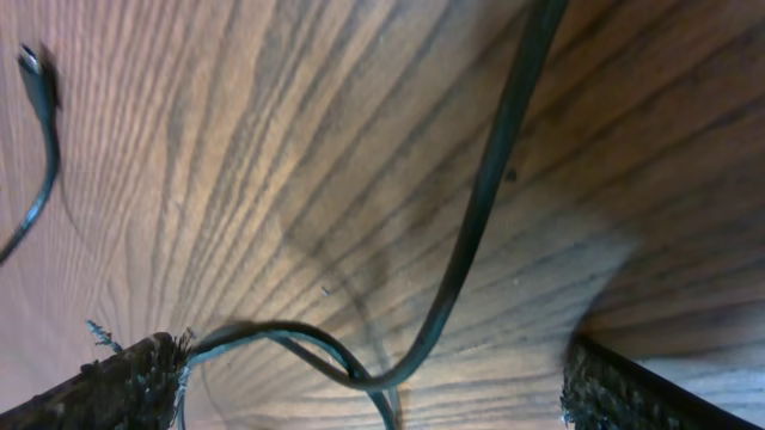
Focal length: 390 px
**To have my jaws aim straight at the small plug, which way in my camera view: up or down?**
Up

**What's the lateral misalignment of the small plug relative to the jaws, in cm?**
Left by 14 cm

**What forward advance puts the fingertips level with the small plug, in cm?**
About 9 cm

